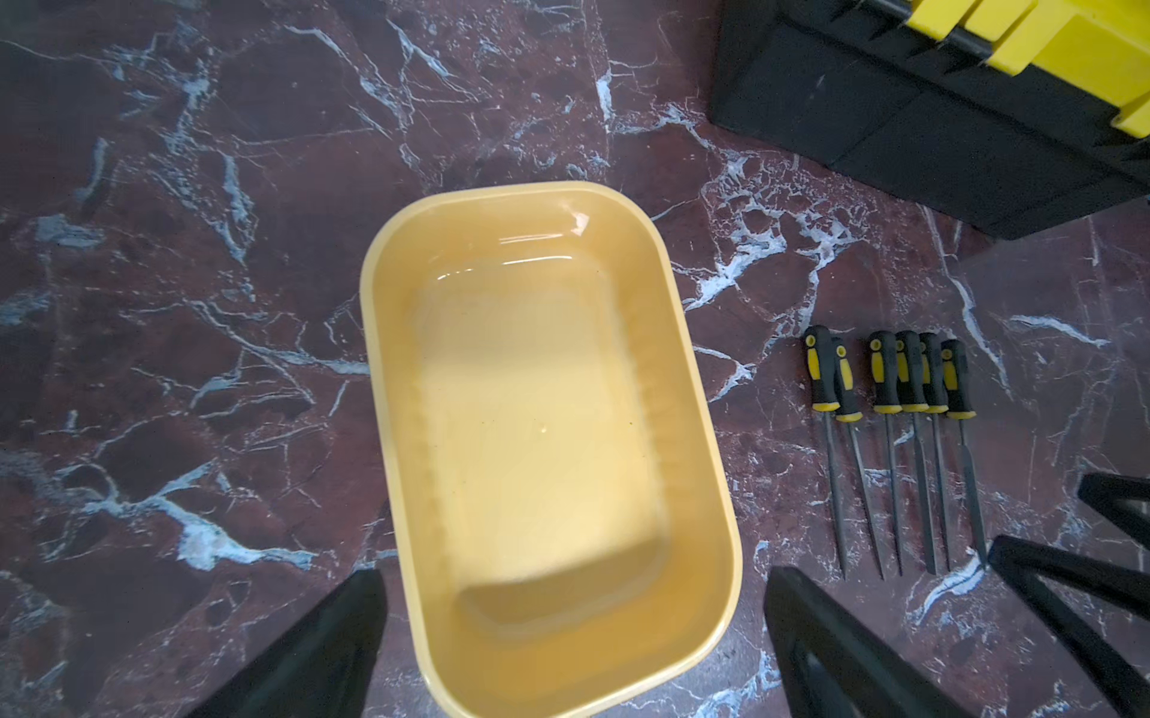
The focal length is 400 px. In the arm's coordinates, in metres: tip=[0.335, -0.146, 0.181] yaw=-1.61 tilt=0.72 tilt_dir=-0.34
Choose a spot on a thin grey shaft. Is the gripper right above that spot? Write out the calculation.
Thin grey shaft: at (852, 429)
Where the gripper would land: (507, 501)
Offset right in the image ≈ 0.267 m
Offset up in the image ≈ 0.044 m
Image right, in the arm's axes = (cos(yaw), sin(yaw)) = (cos(-1.61), sin(-1.61)) = (-0.039, -0.999)
Image up, in the arm's axes = (-sin(yaw), cos(yaw)) = (0.999, -0.039)
Move = offset right × image right + offset up × image up = 0.267 × (-0.039, -0.999) + 0.044 × (0.999, -0.039) = (0.034, -0.268) m
Goal = tip + move = (0.335, -0.146) + (0.034, -0.268) = (0.369, -0.414) m
Distance to move = √(0.034² + (-0.268)²) = 0.270 m
Lined up (within 0.02 m)? 0.270 ≥ 0.02, so no
